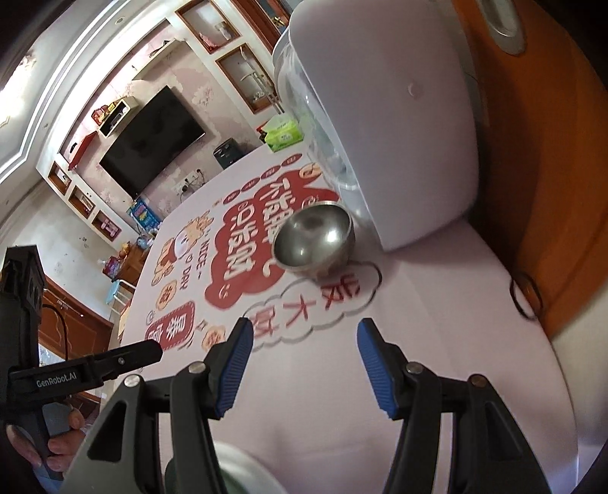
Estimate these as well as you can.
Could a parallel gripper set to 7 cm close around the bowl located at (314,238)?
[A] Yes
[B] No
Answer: [B] No
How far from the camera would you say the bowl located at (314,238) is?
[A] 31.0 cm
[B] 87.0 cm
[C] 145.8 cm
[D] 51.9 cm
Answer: [A] 31.0 cm
